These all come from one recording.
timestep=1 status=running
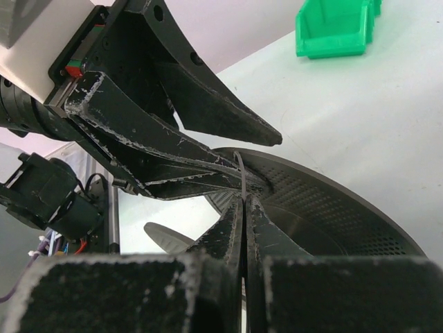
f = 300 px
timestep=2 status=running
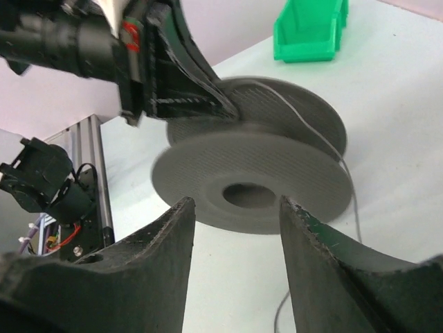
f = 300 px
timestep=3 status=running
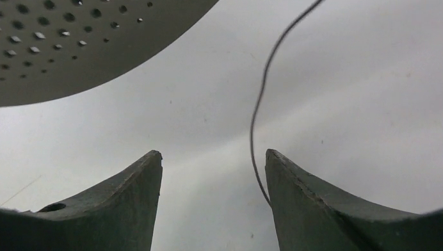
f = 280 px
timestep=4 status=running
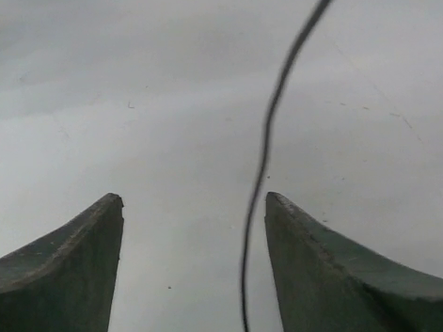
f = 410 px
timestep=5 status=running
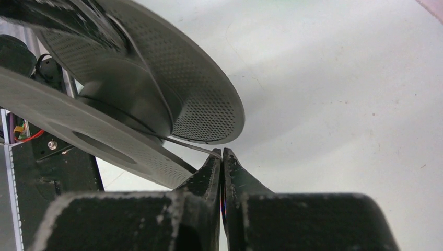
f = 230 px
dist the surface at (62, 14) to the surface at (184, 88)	86 millimetres.
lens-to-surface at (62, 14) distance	135 millimetres.
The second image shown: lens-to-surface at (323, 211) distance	284 millimetres.
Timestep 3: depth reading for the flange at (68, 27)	68 millimetres.
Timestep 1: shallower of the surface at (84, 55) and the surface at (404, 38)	The surface at (84, 55).
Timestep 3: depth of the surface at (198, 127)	255 millimetres.
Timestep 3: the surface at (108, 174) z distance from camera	230 millimetres.
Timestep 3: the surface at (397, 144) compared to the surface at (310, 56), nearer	The surface at (397, 144).
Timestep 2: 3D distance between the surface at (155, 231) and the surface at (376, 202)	340 millimetres.
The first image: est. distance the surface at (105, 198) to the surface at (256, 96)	325 millimetres.
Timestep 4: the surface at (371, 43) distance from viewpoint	338 millimetres.
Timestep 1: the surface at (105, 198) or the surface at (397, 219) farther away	The surface at (105, 198).
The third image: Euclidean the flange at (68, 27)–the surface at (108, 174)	184 millimetres.
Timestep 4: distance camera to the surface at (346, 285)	73 millimetres.
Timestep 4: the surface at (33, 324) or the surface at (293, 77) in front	The surface at (33, 324).
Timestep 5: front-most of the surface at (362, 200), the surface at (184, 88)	The surface at (362, 200).
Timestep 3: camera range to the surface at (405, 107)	256 millimetres.
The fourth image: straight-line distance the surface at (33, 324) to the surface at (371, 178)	225 millimetres.
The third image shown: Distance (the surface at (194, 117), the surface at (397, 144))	177 millimetres.
